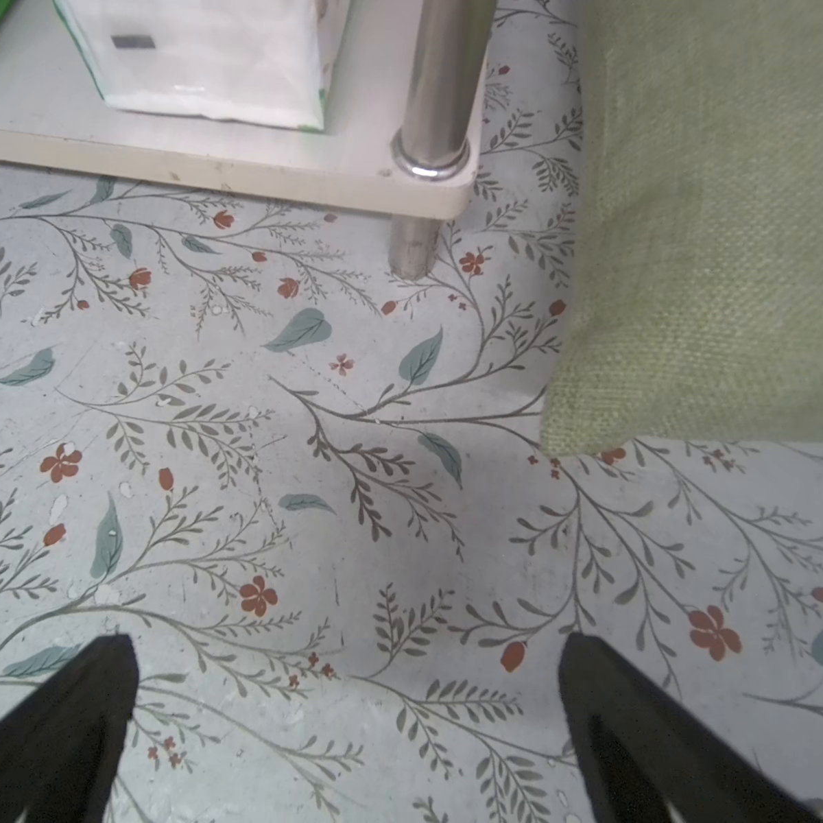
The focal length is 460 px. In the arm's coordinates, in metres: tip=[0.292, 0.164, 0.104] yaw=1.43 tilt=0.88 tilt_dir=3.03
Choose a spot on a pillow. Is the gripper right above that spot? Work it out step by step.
Pillow: pixel (793, 281)
Spot straight below the gripper: (356, 646)
Error right in the image ≈ 0.118 m
Error up in the image ≈ 0.086 m
Image right, in the arm's axes = (cos(yaw), sin(yaw)) = (cos(1.43), sin(1.43)) = (0.140, 0.990)
Image up, in the arm's axes = (-sin(yaw), cos(yaw)) = (-0.990, 0.140)
Move = error right * image right + error up * image up = 0.118 * (0.140, 0.990) + 0.086 * (-0.990, 0.140) = (-0.069, 0.129) m
New position = tip + move = (0.292, 0.164) + (-0.069, 0.129) = (0.223, 0.293) m
Distance to move = sqrt((-0.069)^2 + 0.129^2) = 0.146 m
Lined up (within 0.02 m)? 0.146 >= 0.02, so no
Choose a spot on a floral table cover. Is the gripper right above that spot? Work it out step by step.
Floral table cover: pixel (149, 424)
Spot straight below the gripper: (356, 646)
Error right in the image ≈ -0.097 m
Error up in the image ≈ 0.086 m
Image right, in the arm's axes = (cos(yaw), sin(yaw)) = (cos(1.43), sin(1.43)) = (0.140, 0.990)
Image up, in the arm's axes = (-sin(yaw), cos(yaw)) = (-0.990, 0.140)
Move = error right * image right + error up * image up = -0.097 * (0.140, 0.990) + 0.086 * (-0.990, 0.140) = (-0.099, -0.084) m
New position = tip + move = (0.292, 0.164) + (-0.099, -0.084) = (0.193, 0.080) m
Distance to move = sqrt((-0.099)^2 + (-0.084)^2) = 0.130 m
Lined up (within 0.02 m)? 0.130 >= 0.02, so no
